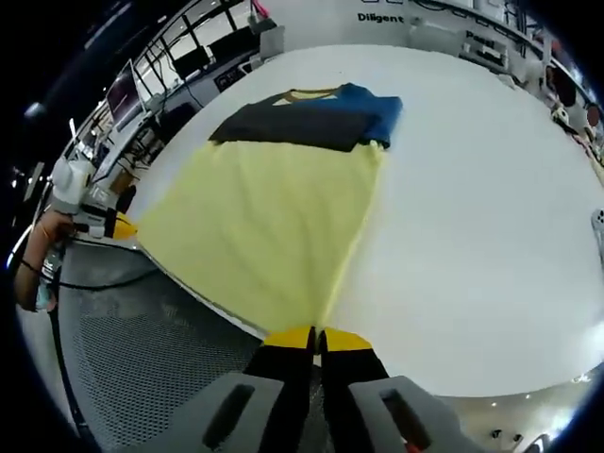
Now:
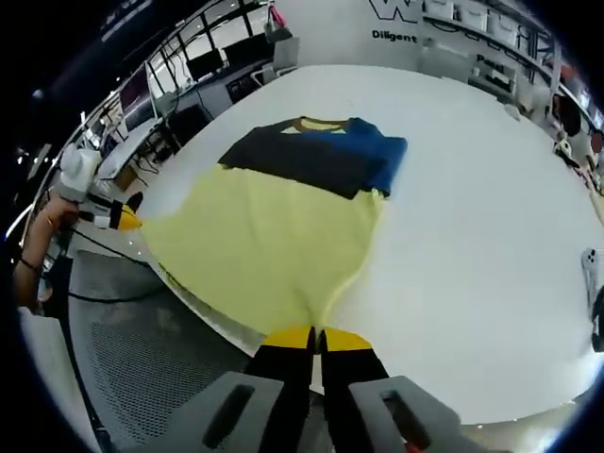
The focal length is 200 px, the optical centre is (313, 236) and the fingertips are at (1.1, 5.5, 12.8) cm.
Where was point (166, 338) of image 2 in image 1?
[158, 324]
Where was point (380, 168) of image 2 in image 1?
[376, 122]
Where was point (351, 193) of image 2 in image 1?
[349, 147]
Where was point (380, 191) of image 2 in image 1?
[379, 142]
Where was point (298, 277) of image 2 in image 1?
[295, 242]
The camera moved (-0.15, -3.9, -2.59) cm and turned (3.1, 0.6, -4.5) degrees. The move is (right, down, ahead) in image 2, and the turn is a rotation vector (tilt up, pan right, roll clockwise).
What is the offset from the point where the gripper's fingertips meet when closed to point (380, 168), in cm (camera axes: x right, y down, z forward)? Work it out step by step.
In image 1: (376, 122)
Lens distortion: too large to triangulate
Depth by eye: about 27.7 cm
Right of the camera: about 10.2 cm
Down from the camera: about -10.3 cm
Offset = (right, down, depth) - fingertips = (10.2, -10.3, 27.7) - (1.1, 5.5, 12.8) = (9.1, -15.8, 14.9) cm
Would the fingertips close on that exact spot? no
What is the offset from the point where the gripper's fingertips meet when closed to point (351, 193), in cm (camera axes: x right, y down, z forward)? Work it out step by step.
In image 1: (349, 147)
Lens distortion: too large to triangulate
Depth by eye: about 27.0 cm
Right of the camera: about 5.3 cm
Down from the camera: about -5.9 cm
Offset = (right, down, depth) - fingertips = (5.3, -5.9, 27.0) - (1.1, 5.5, 12.8) = (4.2, -11.4, 14.2) cm
Would the fingertips close on that exact spot? no
